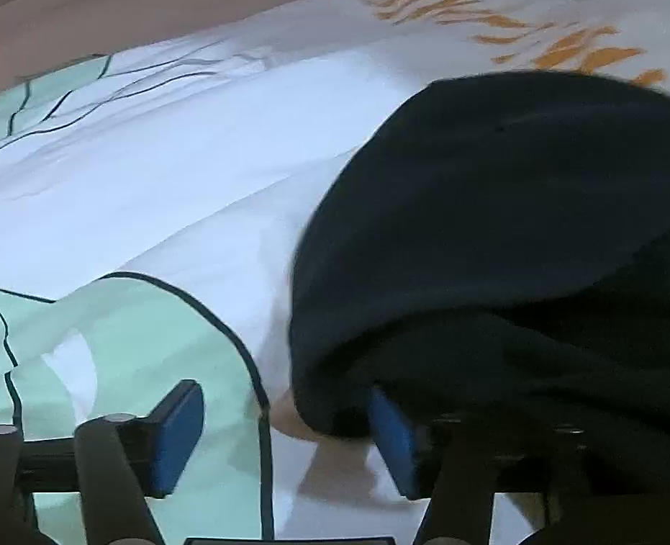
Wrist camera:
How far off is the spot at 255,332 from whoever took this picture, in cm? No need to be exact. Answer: 22 centimetres
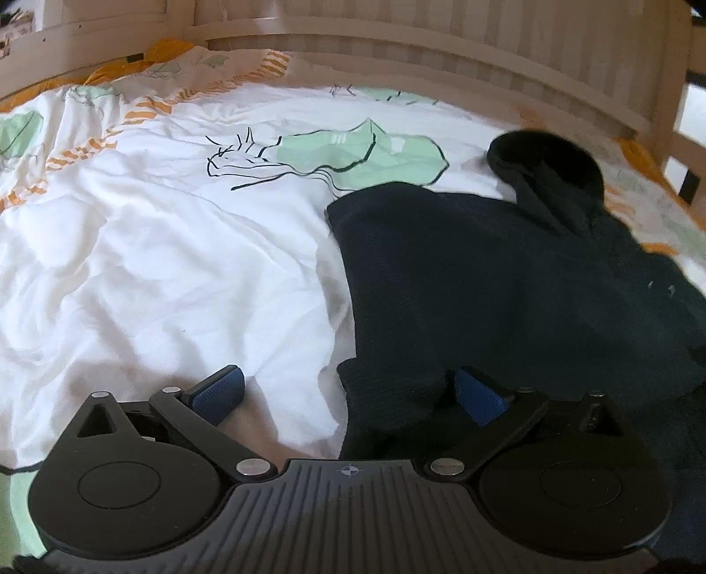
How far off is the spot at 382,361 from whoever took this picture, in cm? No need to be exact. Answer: 13 centimetres
